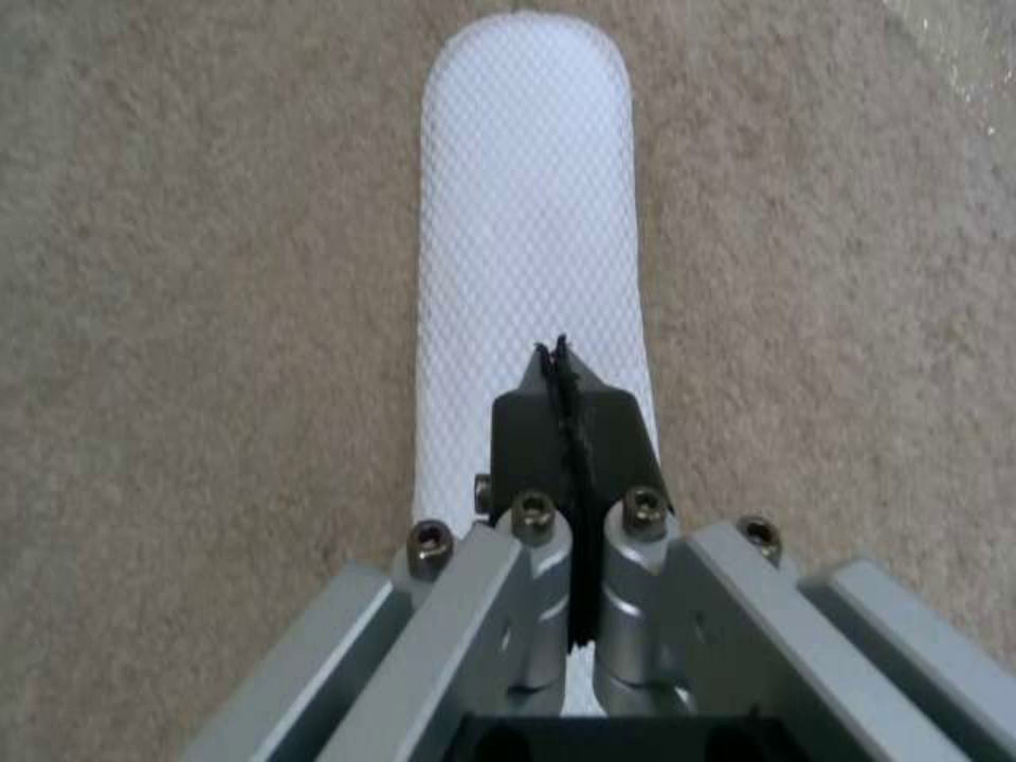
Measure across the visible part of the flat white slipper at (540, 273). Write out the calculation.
Real span ≈ 9.2 cm
Opposite edges: (418, 271), (637, 275)
Span in pixels = √((637 - 418)² + (275 - 271)²) = 219 px
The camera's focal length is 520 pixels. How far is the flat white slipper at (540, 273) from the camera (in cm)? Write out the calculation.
Distance = focal length × real span / span in pixels = 520 × 9.2 / 219 = 21.8 cm
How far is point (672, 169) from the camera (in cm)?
23.8
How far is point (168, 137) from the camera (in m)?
0.191
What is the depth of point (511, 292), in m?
0.206
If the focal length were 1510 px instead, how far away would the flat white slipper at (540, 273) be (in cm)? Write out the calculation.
Distance = focal length × real span / span in pixels = 1510 × 9.2 / 219 = 63.4 cm
